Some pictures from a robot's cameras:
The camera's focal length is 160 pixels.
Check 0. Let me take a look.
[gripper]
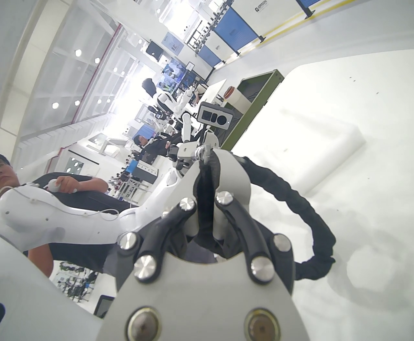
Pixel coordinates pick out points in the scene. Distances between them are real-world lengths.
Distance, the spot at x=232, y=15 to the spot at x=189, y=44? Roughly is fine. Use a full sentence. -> Between the spot at x=232, y=15 and the spot at x=189, y=44, the distance is 194 centimeters.
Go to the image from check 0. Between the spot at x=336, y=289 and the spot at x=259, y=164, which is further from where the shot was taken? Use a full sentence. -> For the spot at x=259, y=164 versus the spot at x=336, y=289, the deeper object is the spot at x=259, y=164.
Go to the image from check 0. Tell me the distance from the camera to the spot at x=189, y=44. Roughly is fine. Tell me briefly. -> The spot at x=189, y=44 sits 453 centimeters from the camera.
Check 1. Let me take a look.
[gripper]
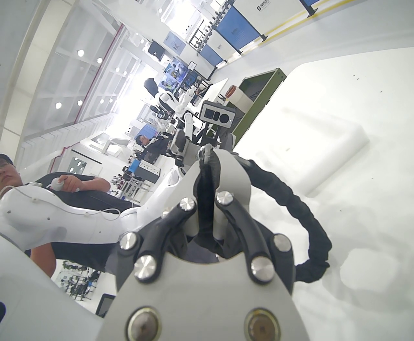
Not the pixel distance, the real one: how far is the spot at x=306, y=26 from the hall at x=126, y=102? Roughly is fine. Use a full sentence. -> The straight-line distance between the spot at x=306, y=26 and the hall at x=126, y=102 is 583 centimeters.
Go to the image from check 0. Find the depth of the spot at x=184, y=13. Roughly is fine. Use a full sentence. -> The spot at x=184, y=13 appears at a camera distance of 438 centimeters.
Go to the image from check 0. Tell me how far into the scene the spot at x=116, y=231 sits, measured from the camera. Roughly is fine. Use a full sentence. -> The estimated depth of the spot at x=116, y=231 from the camera is 45 centimeters.
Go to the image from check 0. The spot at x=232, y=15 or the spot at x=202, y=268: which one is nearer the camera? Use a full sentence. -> Of the spot at x=232, y=15 and the spot at x=202, y=268, the lower depth value goes to the spot at x=202, y=268.
